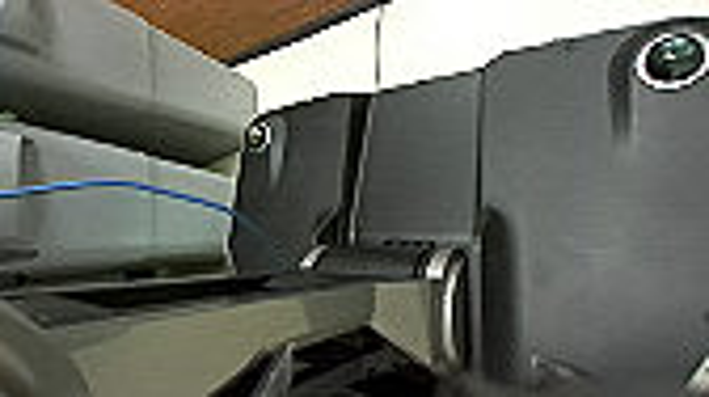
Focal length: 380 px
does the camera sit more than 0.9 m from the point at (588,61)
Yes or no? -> No
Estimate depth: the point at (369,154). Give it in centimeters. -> 56.2 cm
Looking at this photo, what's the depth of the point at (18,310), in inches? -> 6.2 in
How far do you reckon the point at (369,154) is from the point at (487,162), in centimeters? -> 18.7 cm
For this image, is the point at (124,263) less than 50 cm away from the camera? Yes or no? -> No
